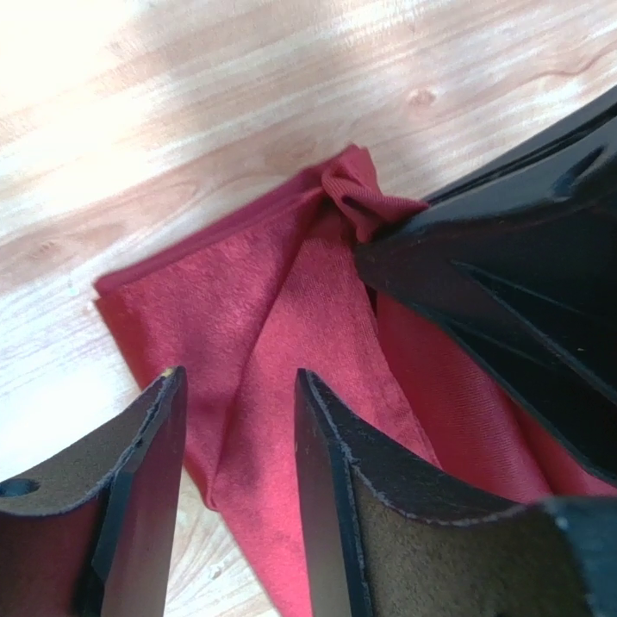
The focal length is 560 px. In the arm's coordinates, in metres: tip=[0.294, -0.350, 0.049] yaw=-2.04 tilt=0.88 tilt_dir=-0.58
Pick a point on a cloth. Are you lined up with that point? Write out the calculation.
Cloth: pixel (248, 307)
Spot straight below the gripper: (227, 374)
Error right in the picture ≈ 0.006 m
Error up in the picture ≈ 0.021 m
Picture right, in the arm's axes = (cos(yaw), sin(yaw)) = (cos(-2.04), sin(-2.04)) = (-0.452, -0.892)
Picture up, in the arm's axes = (-sin(yaw), cos(yaw)) = (0.892, -0.452)
Move = error right * picture right + error up * picture up = 0.006 * (-0.452, -0.892) + 0.021 * (0.892, -0.452) = (0.016, -0.015) m
New position = tip + move = (0.294, -0.350) + (0.016, -0.015) = (0.310, -0.365) m
Length of the move = sqrt(0.016^2 + (-0.015)^2) = 0.022 m
Lined up (within 0.02 m)? 0.022 >= 0.02, so no
